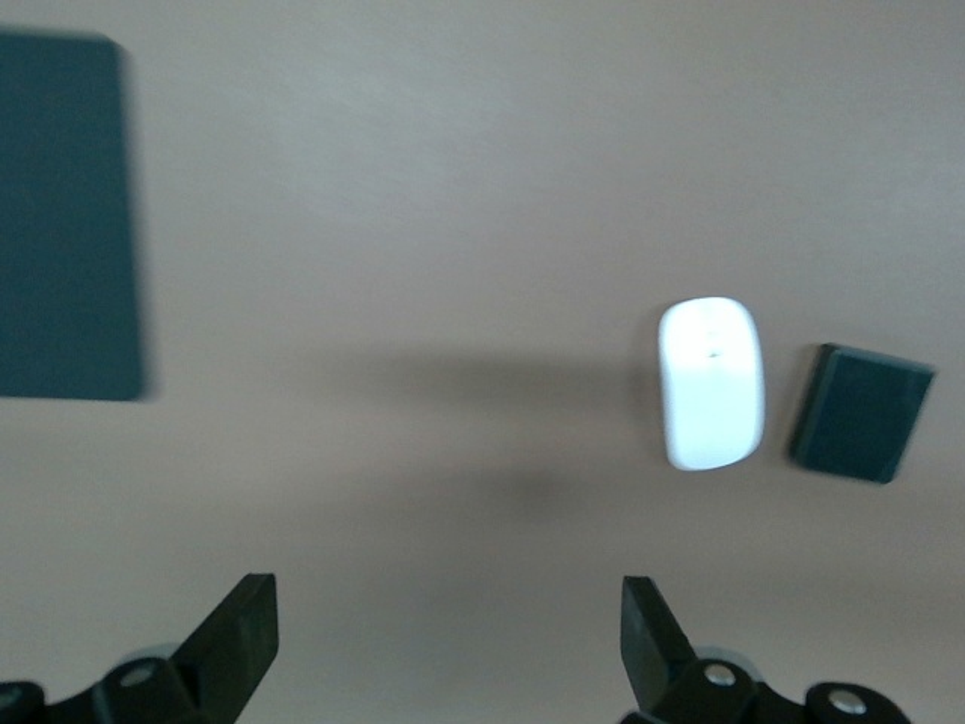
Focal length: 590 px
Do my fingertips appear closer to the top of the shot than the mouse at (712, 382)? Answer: no
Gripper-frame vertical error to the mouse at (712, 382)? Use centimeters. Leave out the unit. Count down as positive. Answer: -3.7
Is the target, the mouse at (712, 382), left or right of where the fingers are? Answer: right
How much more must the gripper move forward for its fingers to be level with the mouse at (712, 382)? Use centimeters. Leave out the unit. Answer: 19.6
